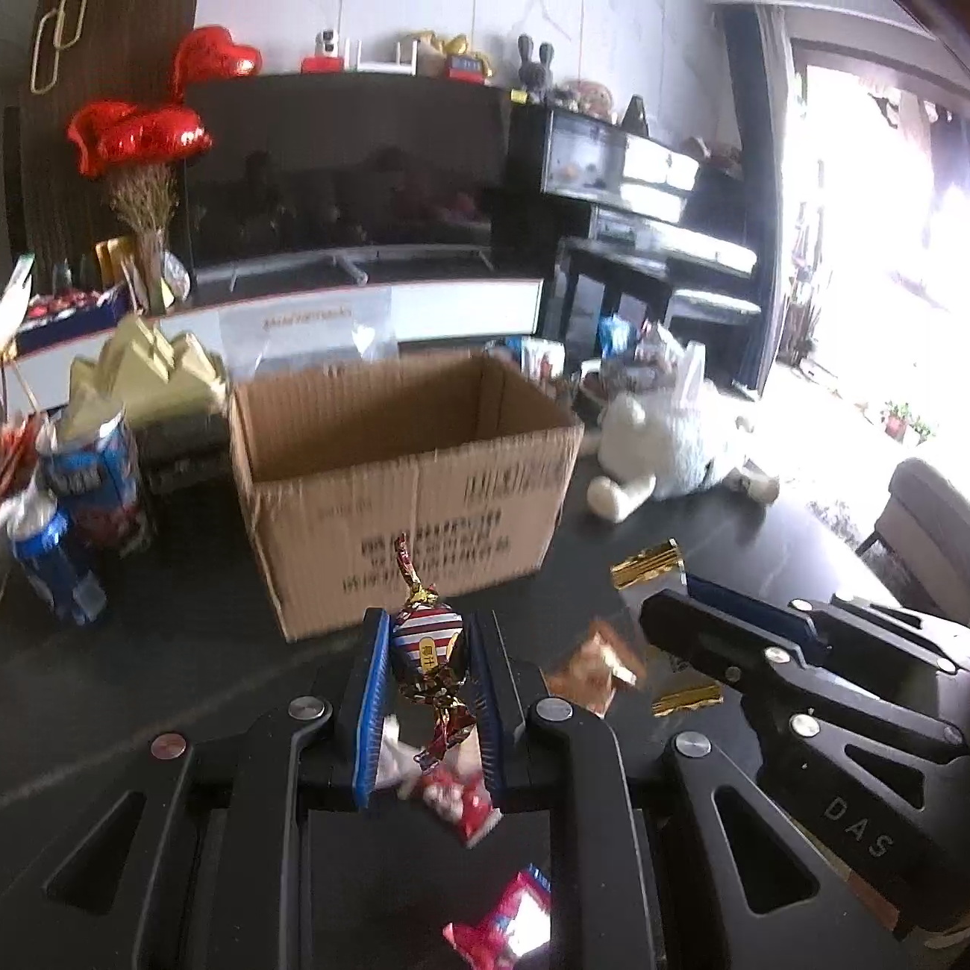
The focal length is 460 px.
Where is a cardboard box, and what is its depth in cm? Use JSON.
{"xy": [405, 478], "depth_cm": 27.3}
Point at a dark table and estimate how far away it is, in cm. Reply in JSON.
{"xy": [62, 709], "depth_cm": 25.5}
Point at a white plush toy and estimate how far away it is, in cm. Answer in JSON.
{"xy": [666, 448], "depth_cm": 45.8}
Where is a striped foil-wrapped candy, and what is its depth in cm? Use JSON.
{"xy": [427, 654], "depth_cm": 11.3}
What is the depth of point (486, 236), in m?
1.607
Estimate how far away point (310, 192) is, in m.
1.272
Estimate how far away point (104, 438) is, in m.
0.313
